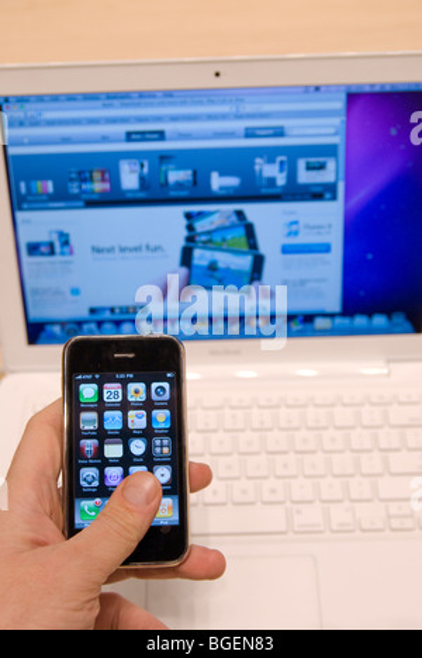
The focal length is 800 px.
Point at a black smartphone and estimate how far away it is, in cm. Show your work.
Pixel: (125, 435)
Endpoints: (114, 336), (142, 564)
Span in pixels = √((142 - 114)² + (564 - 336)²) = 230 px
Physical span ≈ 11.3 cm
Distance = focal length · physical span / span in pixels = 800 · 11.3 / 230 = 39.3 cm
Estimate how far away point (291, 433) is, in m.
0.466
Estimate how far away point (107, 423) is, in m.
0.395
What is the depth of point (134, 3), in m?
0.507
